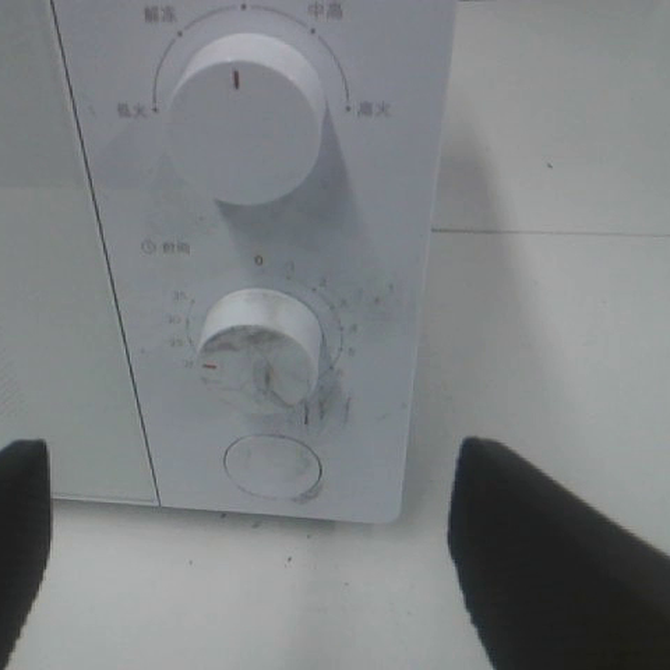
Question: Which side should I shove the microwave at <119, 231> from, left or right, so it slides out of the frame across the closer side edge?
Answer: Right

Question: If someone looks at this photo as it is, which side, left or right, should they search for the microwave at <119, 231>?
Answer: Left

